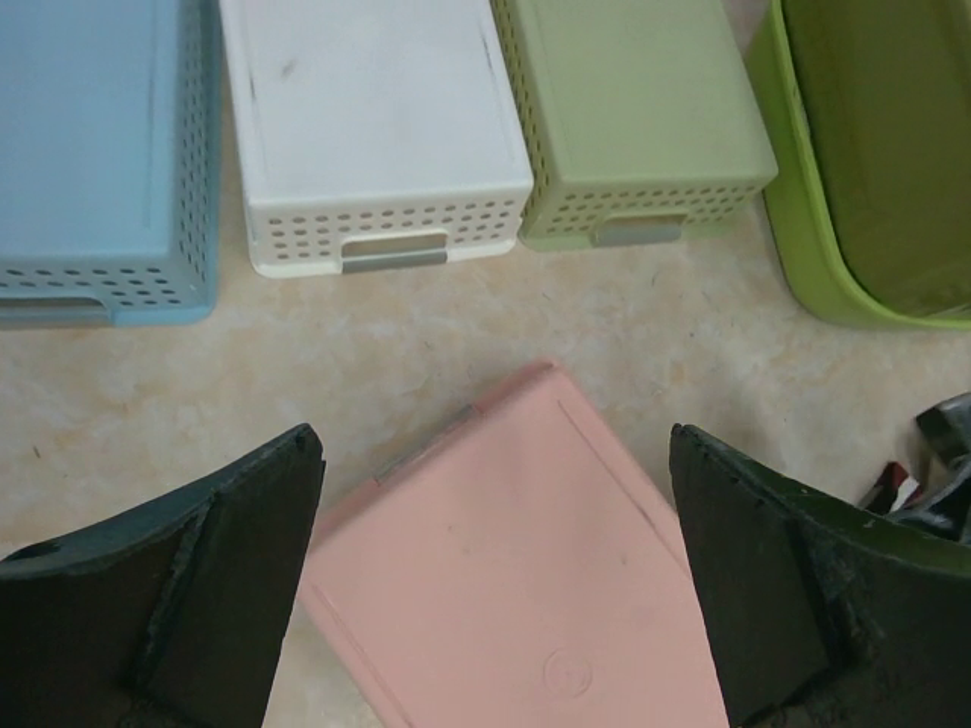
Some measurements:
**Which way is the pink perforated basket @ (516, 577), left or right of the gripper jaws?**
right

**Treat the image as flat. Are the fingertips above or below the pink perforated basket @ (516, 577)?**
above

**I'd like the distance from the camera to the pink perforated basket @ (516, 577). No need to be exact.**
12 in

